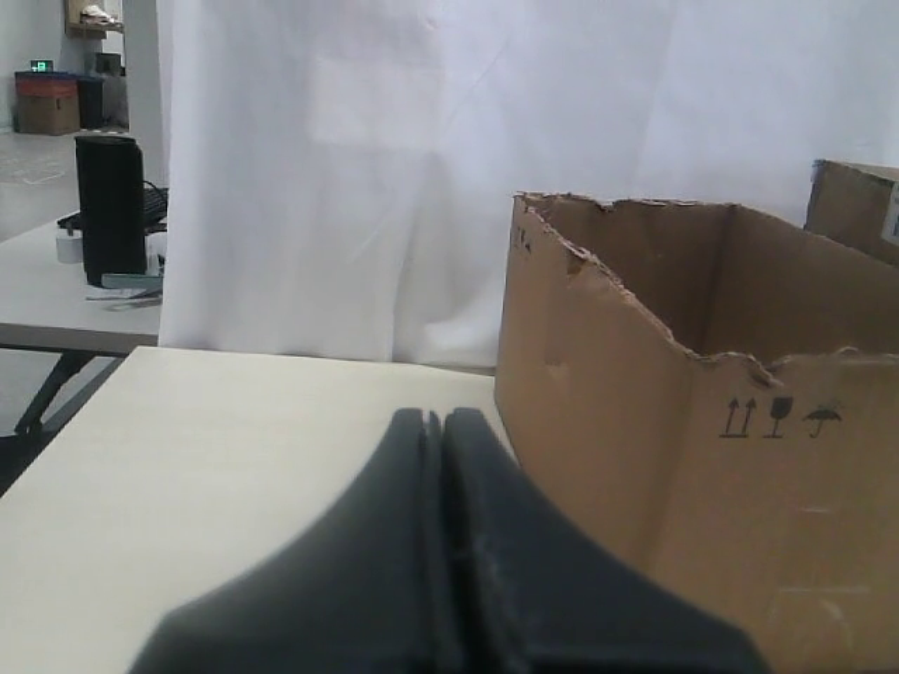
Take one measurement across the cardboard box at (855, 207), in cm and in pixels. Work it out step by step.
Physical span ~ 5.9 cm
Edge pixels: (851, 246), (860, 165)
Span in pixels = sqrt((860 - 851)**2 + (246 - 165)**2) = 81 px
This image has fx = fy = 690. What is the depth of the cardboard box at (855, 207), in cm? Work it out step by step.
Distance = focal length * physical span / span in pixels = 690 * 5.9 / 81 = 50.3 cm
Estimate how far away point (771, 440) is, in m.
0.31
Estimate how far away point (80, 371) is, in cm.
70.7
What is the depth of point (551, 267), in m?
0.48
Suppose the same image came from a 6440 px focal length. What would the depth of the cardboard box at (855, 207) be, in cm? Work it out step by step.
Distance = focal length * physical span / span in pixels = 6440 * 5.9 / 81 = 469.1 cm
